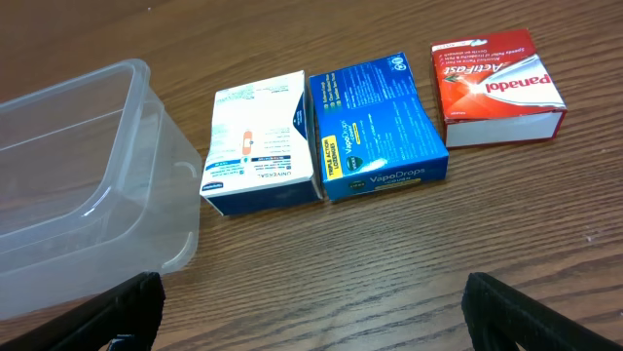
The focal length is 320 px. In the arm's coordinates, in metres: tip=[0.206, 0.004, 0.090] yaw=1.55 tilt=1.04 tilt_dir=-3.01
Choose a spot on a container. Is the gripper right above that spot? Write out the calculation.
Container: at (130, 149)
Where the gripper would land: (352, 335)
Offset right in the picture ≈ -0.103 m
Offset up in the picture ≈ 0.082 m
Picture right, in the arm's axes = (cos(yaw), sin(yaw)) = (cos(1.55), sin(1.55)) = (0.021, 1.000)
Picture up, in the arm's axes = (-sin(yaw), cos(yaw)) = (-1.000, 0.021)
Move = offset right × picture right + offset up × picture up = -0.103 × (0.021, 1.000) + 0.082 × (-1.000, 0.021) = (-0.084, -0.101) m
New position = tip + move = (0.206, 0.004) + (-0.084, -0.101) = (0.122, -0.097) m
Length of the move = √((-0.084)² + (-0.101)²) = 0.131 m
Lined up (within 0.02 m)? 0.131 ≥ 0.02, so no
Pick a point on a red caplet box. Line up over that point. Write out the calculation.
Red caplet box: at (500, 101)
Where the gripper would land: (352, 335)
Offset right in the picture ≈ 0.110 m
Offset up in the picture ≈ 0.132 m
Picture right, in the arm's axes = (cos(yaw), sin(yaw)) = (cos(1.55), sin(1.55)) = (0.021, 1.000)
Picture up, in the arm's axes = (-sin(yaw), cos(yaw)) = (-1.000, 0.021)
Move = offset right × picture right + offset up × picture up = 0.110 × (0.021, 1.000) + 0.132 × (-1.000, 0.021) = (-0.130, 0.113) m
New position = tip + move = (0.206, 0.004) + (-0.130, 0.113) = (0.076, 0.117) m
Length of the move = √((-0.130)² + 0.113²) = 0.172 m
Lined up already (within 0.02 m)? 0.172 ≥ 0.02, so no
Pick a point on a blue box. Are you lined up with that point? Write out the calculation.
Blue box: at (384, 151)
Where the gripper would land: (352, 335)
Offset right in the picture ≈ 0.032 m
Offset up in the picture ≈ 0.105 m
Picture right, in the arm's axes = (cos(yaw), sin(yaw)) = (cos(1.55), sin(1.55)) = (0.021, 1.000)
Picture up, in the arm's axes = (-sin(yaw), cos(yaw)) = (-1.000, 0.021)
Move = offset right × picture right + offset up × picture up = 0.032 × (0.021, 1.000) + 0.105 × (-1.000, 0.021) = (-0.104, 0.034) m
New position = tip + move = (0.206, 0.004) + (-0.104, 0.034) = (0.102, 0.038) m
Length of the move = √((-0.104)² + 0.034²) = 0.109 m
Lined up (within 0.02 m)? 0.109 ≥ 0.02, so no
